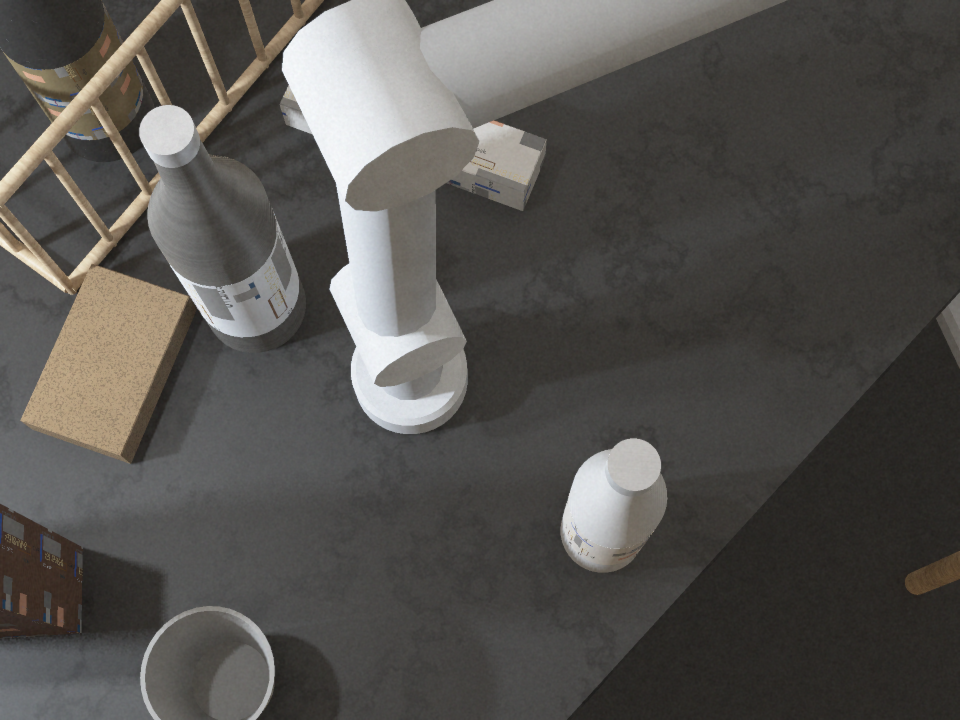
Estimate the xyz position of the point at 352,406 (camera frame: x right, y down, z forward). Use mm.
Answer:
(-95, 34, 1021)

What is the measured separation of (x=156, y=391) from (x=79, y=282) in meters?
0.107

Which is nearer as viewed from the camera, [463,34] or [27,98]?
[463,34]

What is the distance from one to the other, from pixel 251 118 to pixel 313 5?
10.5 centimetres

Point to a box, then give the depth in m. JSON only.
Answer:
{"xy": [110, 363], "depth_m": 1.001}

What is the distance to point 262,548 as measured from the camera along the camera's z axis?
3.255ft

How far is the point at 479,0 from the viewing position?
1116 mm

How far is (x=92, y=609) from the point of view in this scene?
981 millimetres

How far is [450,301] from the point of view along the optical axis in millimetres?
1044

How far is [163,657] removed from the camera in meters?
0.908

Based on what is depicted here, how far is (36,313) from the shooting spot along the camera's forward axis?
104.3 cm

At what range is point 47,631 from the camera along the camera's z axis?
0.951m

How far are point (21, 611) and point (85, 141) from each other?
37.4 centimetres

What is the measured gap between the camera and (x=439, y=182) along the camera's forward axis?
0.623 metres

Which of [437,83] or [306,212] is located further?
[306,212]

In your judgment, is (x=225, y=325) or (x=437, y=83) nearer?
(x=437, y=83)

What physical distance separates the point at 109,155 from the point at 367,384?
0.926 feet

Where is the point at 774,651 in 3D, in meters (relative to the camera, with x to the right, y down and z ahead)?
(0.357, 0.353, 1.670)
